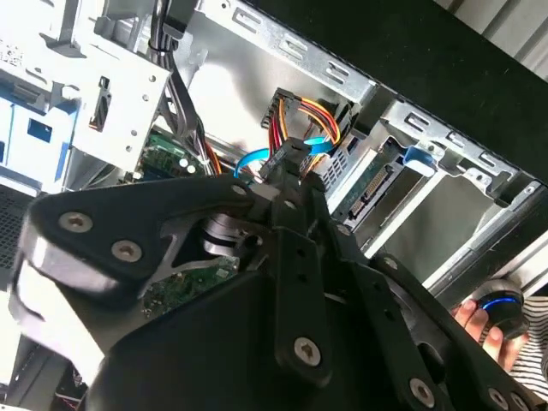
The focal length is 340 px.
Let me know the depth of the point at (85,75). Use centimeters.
16 centimeters
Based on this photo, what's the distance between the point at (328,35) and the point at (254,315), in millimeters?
116 millimeters
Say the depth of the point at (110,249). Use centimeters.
7 centimeters
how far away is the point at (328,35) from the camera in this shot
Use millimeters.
138 millimeters
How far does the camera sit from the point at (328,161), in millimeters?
255 millimeters
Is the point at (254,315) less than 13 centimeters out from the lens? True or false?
True
